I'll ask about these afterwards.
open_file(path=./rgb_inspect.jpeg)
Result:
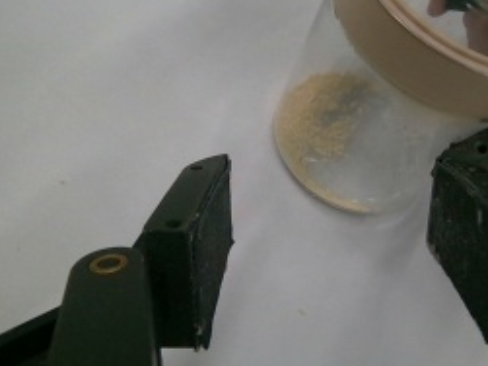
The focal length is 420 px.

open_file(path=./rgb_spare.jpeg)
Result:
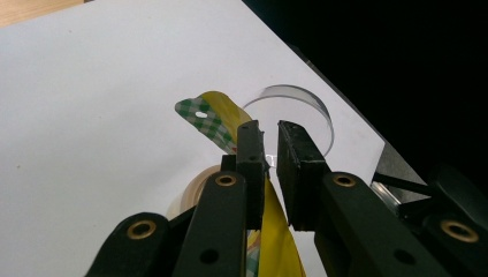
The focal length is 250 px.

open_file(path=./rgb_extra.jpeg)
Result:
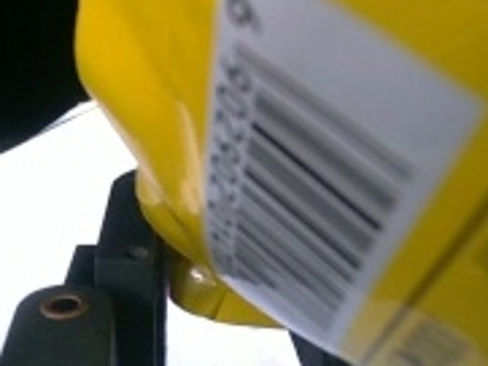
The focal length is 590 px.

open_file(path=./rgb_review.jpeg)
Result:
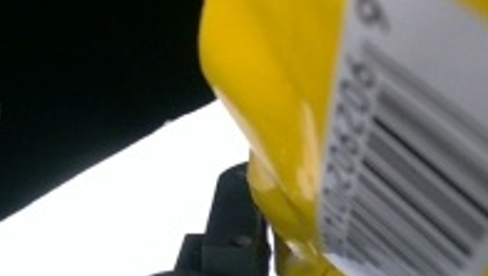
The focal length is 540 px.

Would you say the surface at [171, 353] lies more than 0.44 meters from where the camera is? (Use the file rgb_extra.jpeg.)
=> no
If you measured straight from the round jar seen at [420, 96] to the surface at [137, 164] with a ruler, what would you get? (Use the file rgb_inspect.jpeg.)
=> 0.110 meters
